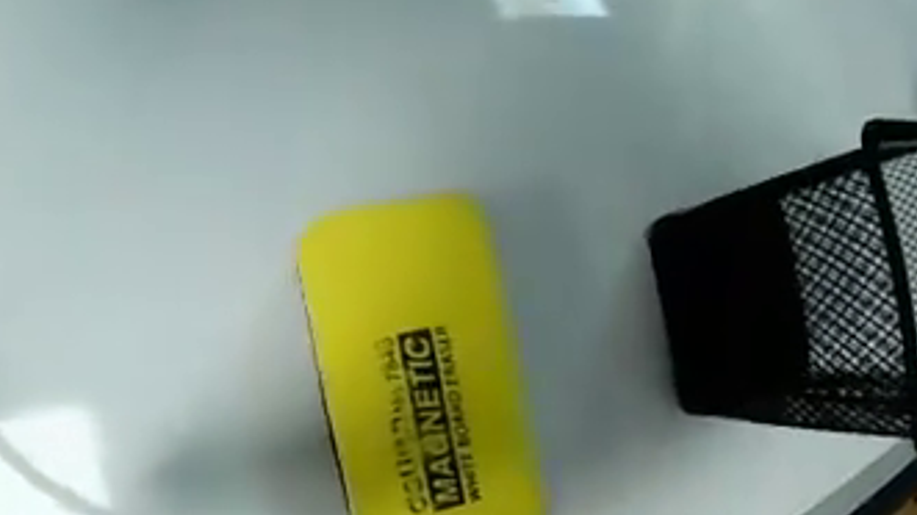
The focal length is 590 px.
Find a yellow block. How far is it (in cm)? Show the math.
Position in the image: (414, 336)
Edge pixels: (330, 429), (520, 391)
Span in pixels = sqrt((520 - 330)**2 + (429 - 391)**2) = 194 px
Actual span ~ 4.9 cm
Depth = focal length * actual span / span in pixels = 590 * 4.9 / 194 = 14.9 cm
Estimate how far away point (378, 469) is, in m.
0.14
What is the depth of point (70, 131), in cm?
15.4
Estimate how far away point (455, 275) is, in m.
0.15
